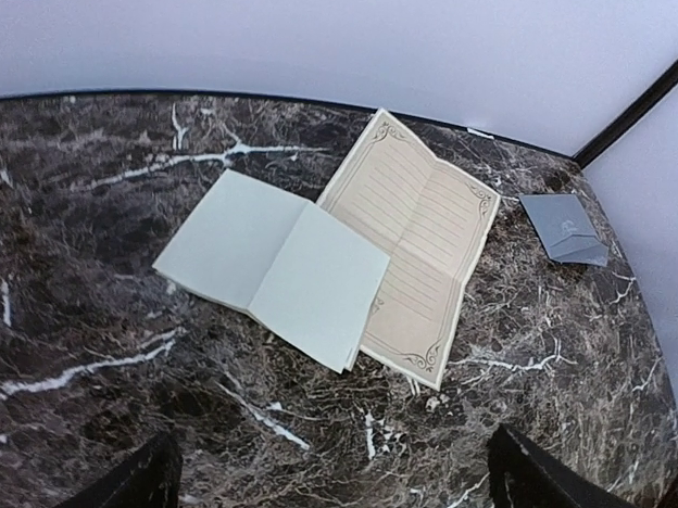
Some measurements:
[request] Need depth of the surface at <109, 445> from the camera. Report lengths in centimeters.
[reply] 20.5
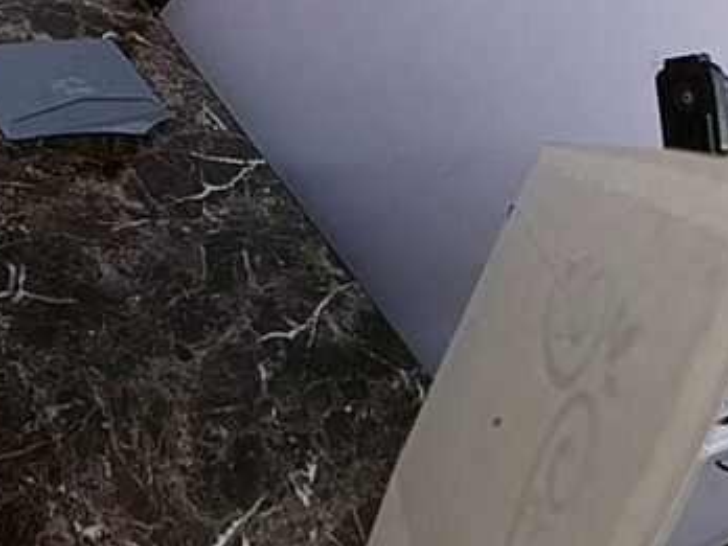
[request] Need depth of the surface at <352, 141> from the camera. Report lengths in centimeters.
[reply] 84.5
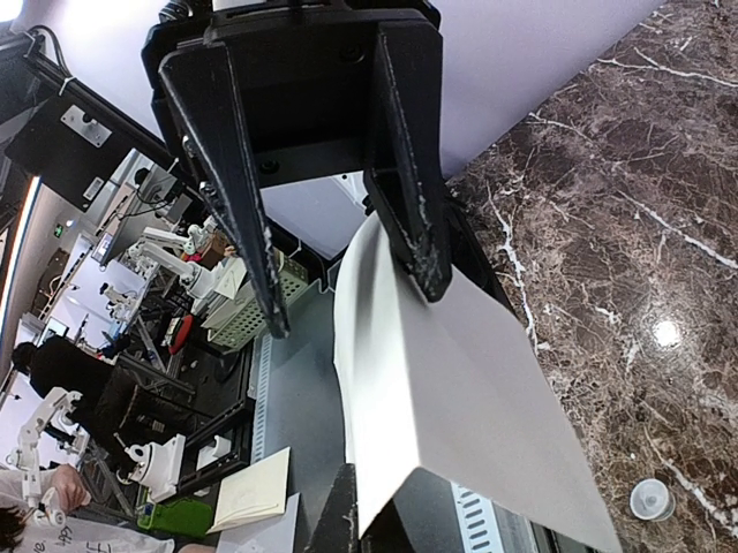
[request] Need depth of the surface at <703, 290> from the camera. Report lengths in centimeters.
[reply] 25.2
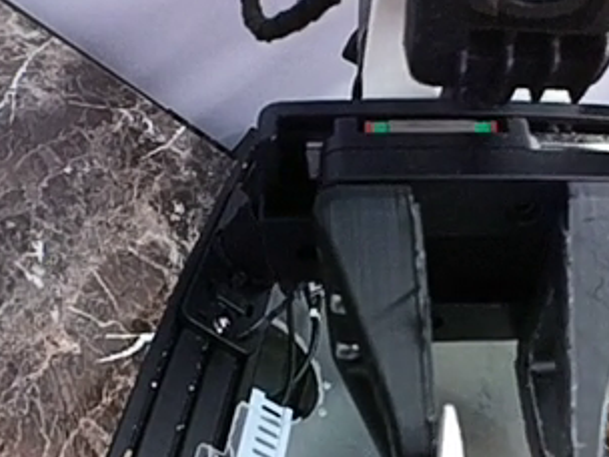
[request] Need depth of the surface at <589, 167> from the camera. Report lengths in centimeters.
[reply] 14.5
